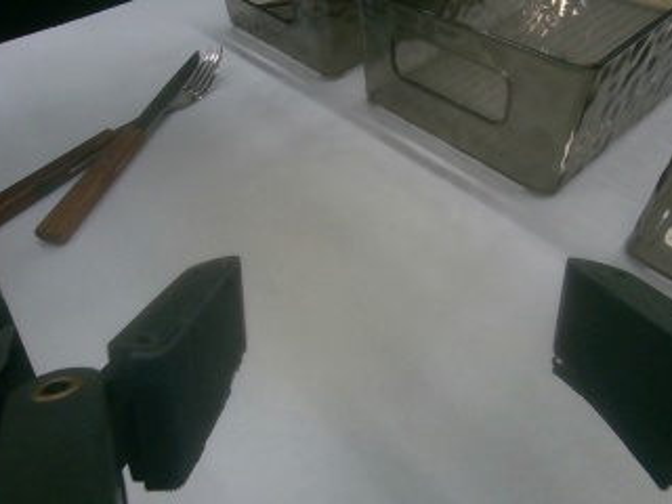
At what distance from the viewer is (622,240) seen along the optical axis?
0.220 meters

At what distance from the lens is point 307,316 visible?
0.214 m

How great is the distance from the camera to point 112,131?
0.318 meters

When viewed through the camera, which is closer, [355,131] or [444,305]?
[444,305]

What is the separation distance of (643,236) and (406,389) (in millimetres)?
129

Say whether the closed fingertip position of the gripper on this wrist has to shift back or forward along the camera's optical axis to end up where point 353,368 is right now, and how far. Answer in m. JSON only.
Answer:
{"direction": "forward", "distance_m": 0.083}

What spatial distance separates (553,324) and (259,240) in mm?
151

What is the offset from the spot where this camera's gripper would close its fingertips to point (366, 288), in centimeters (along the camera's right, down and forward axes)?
(0.0, 1.1, 10.9)

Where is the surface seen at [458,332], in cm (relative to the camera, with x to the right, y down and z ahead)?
(5.4, 3.6, 19.9)

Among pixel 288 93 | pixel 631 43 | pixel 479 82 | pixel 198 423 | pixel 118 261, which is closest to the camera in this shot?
pixel 198 423

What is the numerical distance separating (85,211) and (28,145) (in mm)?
105

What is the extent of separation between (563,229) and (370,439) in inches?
5.65

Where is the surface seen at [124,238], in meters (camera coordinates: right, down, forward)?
(-0.118, -0.008, 0.261)

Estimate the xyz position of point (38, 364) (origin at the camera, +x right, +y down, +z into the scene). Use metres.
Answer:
(-0.136, 0.052, 0.215)

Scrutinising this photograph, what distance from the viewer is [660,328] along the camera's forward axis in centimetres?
6.9

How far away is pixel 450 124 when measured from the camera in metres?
0.266

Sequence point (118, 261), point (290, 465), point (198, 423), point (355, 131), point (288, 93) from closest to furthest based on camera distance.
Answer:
point (198, 423) < point (290, 465) < point (118, 261) < point (355, 131) < point (288, 93)

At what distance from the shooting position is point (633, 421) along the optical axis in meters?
0.076

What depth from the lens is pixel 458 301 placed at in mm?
210

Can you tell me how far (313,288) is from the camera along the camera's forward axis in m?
0.224

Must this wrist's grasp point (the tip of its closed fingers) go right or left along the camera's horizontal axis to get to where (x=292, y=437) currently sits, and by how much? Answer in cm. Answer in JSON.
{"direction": "left", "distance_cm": 3.1}

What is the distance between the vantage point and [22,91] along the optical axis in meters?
0.381

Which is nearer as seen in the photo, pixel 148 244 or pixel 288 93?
pixel 148 244

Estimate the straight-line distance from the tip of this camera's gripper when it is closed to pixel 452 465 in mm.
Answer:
94

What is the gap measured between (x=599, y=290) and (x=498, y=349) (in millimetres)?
117

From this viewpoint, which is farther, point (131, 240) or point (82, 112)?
point (82, 112)

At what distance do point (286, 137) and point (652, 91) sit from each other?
0.222 meters
